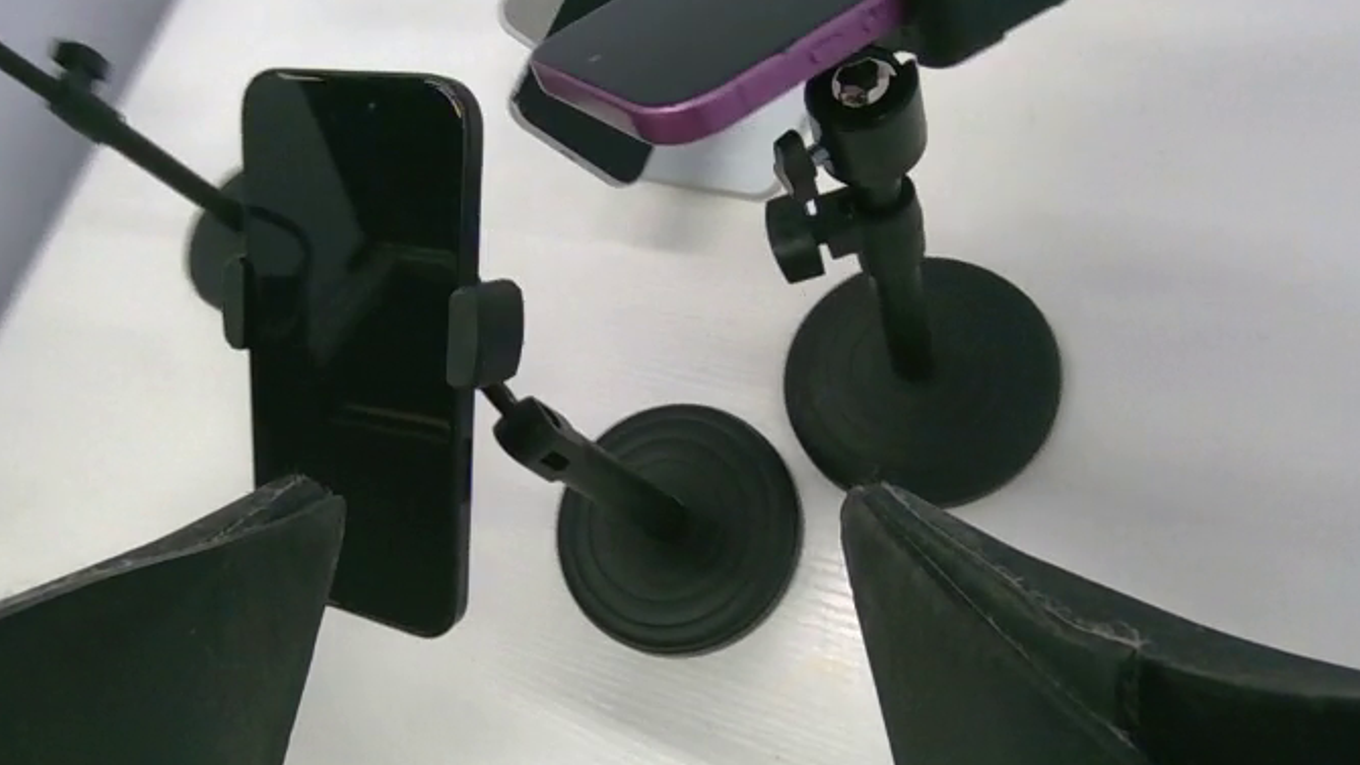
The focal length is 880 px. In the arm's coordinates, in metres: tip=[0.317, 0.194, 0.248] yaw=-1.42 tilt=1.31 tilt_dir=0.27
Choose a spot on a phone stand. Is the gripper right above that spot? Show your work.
Phone stand: at (678, 516)
Going straight down, the gripper lands at: (834, 656)
Gap right in the picture ≈ -0.057 m
Gap up in the picture ≈ 0.058 m
Picture right, in the arm's axes = (cos(yaw), sin(yaw)) = (cos(-1.42), sin(-1.42)) = (0.150, -0.989)
Picture up, in the arm's axes = (-sin(yaw), cos(yaw)) = (0.989, 0.150)
Move = gap right * picture right + gap up * picture up = -0.057 * (0.150, -0.989) + 0.058 * (0.989, 0.150) = (0.049, 0.065) m
Target = tip + move = (0.317, 0.194) + (0.049, 0.065) = (0.366, 0.259) m
Length of the move = sqrt(0.049^2 + 0.065^2) = 0.081 m
Lined up (within 0.02 m)? 0.081 >= 0.02, so no
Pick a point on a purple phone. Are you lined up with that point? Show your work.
Purple phone: at (727, 29)
Going straight down, the gripper lands at: (834, 656)
Gap right in the picture ≈ 0.031 m (as if seen from straight overhead; perspective puts the point's pixel left of the landing spot)
Gap up in the picture ≈ 0.086 m
Picture right, in the arm's axes = (cos(yaw), sin(yaw)) = (cos(-1.42), sin(-1.42)) = (0.150, -0.989)
Picture up, in the arm's axes = (-sin(yaw), cos(yaw)) = (0.989, 0.150)
Move = gap right * picture right + gap up * picture up = 0.031 * (0.150, -0.989) + 0.086 * (0.989, 0.150) = (0.090, -0.018) m
Target = tip + move = (0.317, 0.194) + (0.090, -0.018) = (0.407, 0.176) m
Length of the move = sqrt(0.090^2 + (-0.018)^2) = 0.092 m
Lined up (within 0.02 m)? 0.092 >= 0.02, so no
